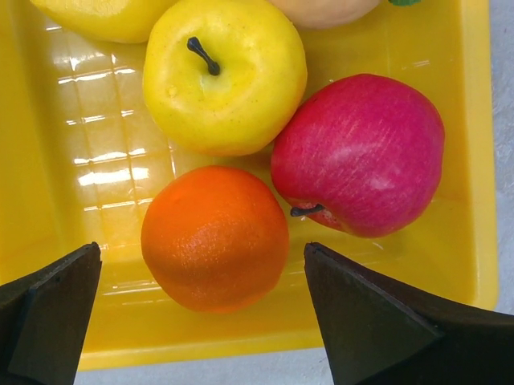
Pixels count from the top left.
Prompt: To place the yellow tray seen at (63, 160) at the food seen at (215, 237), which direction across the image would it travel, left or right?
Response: right

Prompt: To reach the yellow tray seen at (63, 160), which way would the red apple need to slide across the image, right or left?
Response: left

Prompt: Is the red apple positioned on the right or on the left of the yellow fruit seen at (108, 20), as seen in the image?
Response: right

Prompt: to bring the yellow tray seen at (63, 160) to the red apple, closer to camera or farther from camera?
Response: closer

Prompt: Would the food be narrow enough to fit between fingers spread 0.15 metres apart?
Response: yes

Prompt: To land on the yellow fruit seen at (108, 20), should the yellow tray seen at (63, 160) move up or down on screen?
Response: up

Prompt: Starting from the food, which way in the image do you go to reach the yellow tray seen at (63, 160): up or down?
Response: up

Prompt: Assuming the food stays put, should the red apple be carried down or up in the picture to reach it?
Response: down

